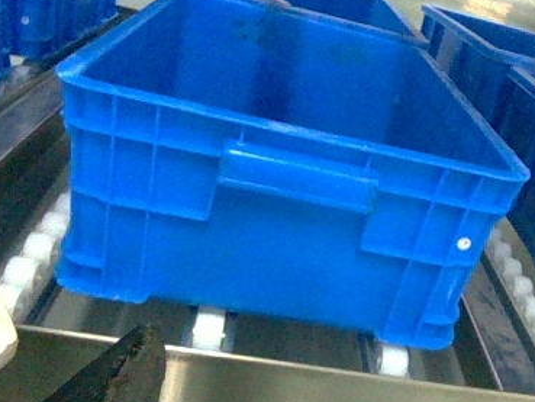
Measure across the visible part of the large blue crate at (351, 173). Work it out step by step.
True span ~ 29.7 cm
Edge pixels: (68, 129), (513, 199)
Span in pixels = sqrt((513 - 68)**2 + (199 - 129)**2) = 450 px
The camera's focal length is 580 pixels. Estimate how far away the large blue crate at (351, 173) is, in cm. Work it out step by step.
Depth = focal length * true span / span in pixels = 580 * 29.7 / 450 = 38.3 cm
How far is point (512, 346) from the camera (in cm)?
47.8
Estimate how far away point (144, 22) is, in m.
0.521
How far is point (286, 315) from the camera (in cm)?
45.0
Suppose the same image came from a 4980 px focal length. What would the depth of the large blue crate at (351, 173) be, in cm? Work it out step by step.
Depth = focal length * true span / span in pixels = 4980 * 29.7 / 450 = 328.7 cm
